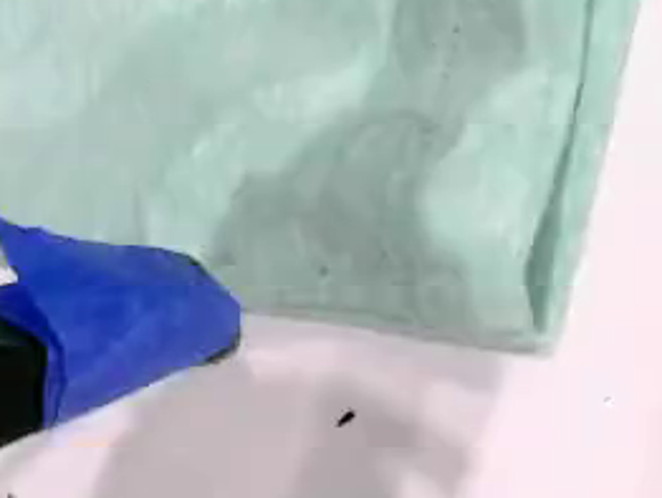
I want to know how far pixel x=362, y=372 is from the camera. [centimeters]
Answer: From the lens, pixel x=362, y=372 is about 12.8 centimeters away.
Please report how much more distance separates the camera from pixel x=112, y=463 than from pixel x=536, y=231. [centimeters]
Answer: The depth of pixel x=112, y=463 exceeds that of pixel x=536, y=231 by 3.6 centimeters.
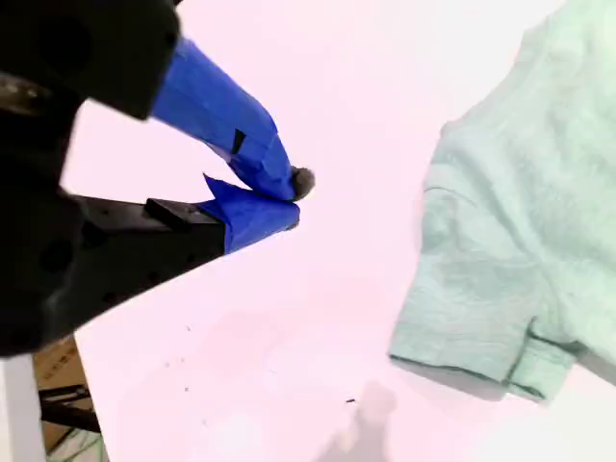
I want to know how far pixel x=497, y=446 is from the camera. [centimeters]
Answer: From the lens, pixel x=497, y=446 is about 13.8 centimeters away.
